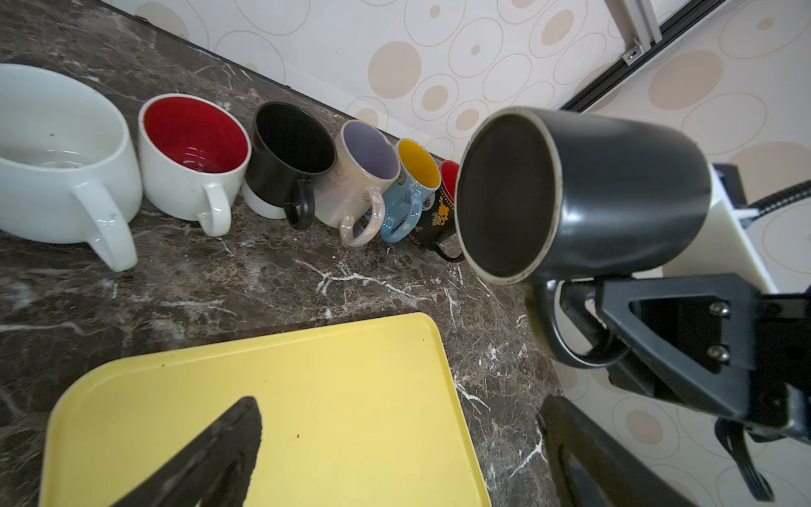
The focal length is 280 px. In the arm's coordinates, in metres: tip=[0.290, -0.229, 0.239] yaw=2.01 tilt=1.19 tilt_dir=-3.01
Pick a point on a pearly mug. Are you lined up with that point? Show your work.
Pearly mug: at (364, 175)
Spot straight below the gripper: (235, 452)
Offset right in the image ≈ 0.036 m
Offset up in the image ≈ 0.247 m
Image right, in the arm's axes = (cos(yaw), sin(yaw)) = (cos(2.01), sin(2.01)) = (-0.425, 0.905)
Image up, in the arm's axes = (-sin(yaw), cos(yaw)) = (-0.905, -0.425)
Move = offset right × image right + offset up × image up = 0.036 × (-0.425, 0.905) + 0.247 × (-0.905, -0.425) = (-0.239, -0.072) m
Goal = tip + move = (0.290, -0.229) + (-0.239, -0.072) = (0.051, -0.301) m
Distance to move = √((-0.239)² + (-0.072)²) = 0.250 m
Lined up (within 0.02 m)? 0.250 ≥ 0.02, so no
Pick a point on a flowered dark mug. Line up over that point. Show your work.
Flowered dark mug: at (439, 215)
Spot straight below the gripper: (235, 452)
Offset right in the image ≈ 0.193 m
Offset up in the image ≈ 0.300 m
Image right, in the arm's axes = (cos(yaw), sin(yaw)) = (cos(2.01), sin(2.01)) = (-0.425, 0.905)
Image up, in the arm's axes = (-sin(yaw), cos(yaw)) = (-0.905, -0.425)
Move = offset right × image right + offset up × image up = 0.193 × (-0.425, 0.905) + 0.300 × (-0.905, -0.425) = (-0.354, 0.047) m
Goal = tip + move = (0.290, -0.229) + (-0.354, 0.047) = (-0.064, -0.182) m
Distance to move = √((-0.354)² + 0.047²) = 0.357 m
Lined up to begin with (within 0.02 m)? 0.357 ≥ 0.02, so no
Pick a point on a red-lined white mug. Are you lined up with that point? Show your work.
Red-lined white mug: at (192, 144)
Spot straight below the gripper: (235, 452)
Offset right in the image ≈ -0.127 m
Offset up in the image ≈ 0.253 m
Image right, in the arm's axes = (cos(yaw), sin(yaw)) = (cos(2.01), sin(2.01)) = (-0.425, 0.905)
Image up, in the arm's axes = (-sin(yaw), cos(yaw)) = (-0.905, -0.425)
Move = offset right × image right + offset up × image up = -0.127 × (-0.425, 0.905) + 0.253 × (-0.905, -0.425) = (-0.175, -0.222) m
Goal = tip + move = (0.290, -0.229) + (-0.175, -0.222) = (0.115, -0.451) m
Distance to move = √((-0.175)² + (-0.222)²) = 0.283 m
Lined up (within 0.02 m)? 0.283 ≥ 0.02, so no
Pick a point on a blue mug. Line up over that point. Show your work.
Blue mug: at (410, 192)
Spot straight below the gripper: (235, 452)
Offset right in the image ≈ 0.115 m
Offset up in the image ≈ 0.280 m
Image right, in the arm's axes = (cos(yaw), sin(yaw)) = (cos(2.01), sin(2.01)) = (-0.425, 0.905)
Image up, in the arm's axes = (-sin(yaw), cos(yaw)) = (-0.905, -0.425)
Move = offset right × image right + offset up × image up = 0.115 × (-0.425, 0.905) + 0.280 × (-0.905, -0.425) = (-0.302, -0.015) m
Goal = tip + move = (0.290, -0.229) + (-0.302, -0.015) = (-0.012, -0.244) m
Distance to move = √((-0.302)² + (-0.015)²) = 0.302 m
Lined up to begin with (within 0.02 m)? 0.302 ≥ 0.02, so no
